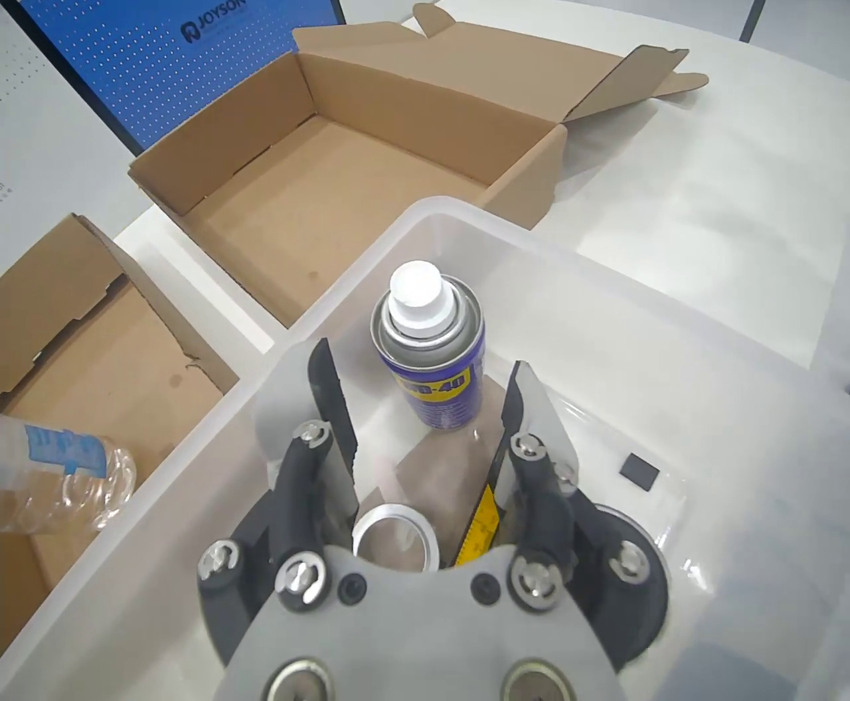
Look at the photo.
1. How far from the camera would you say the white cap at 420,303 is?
Approx. 10.0 cm.
